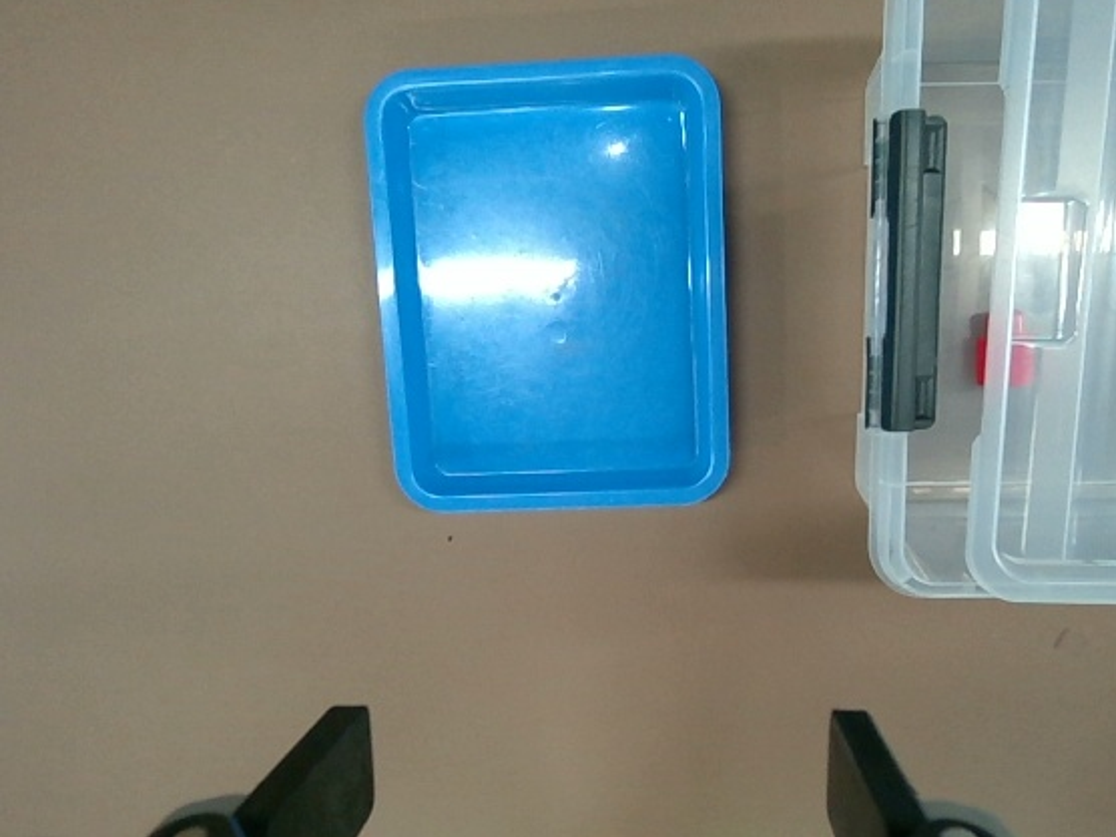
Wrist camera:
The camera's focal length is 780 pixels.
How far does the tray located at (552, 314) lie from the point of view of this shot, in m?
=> ~0.618m.
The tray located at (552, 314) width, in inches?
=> ~10.4in.
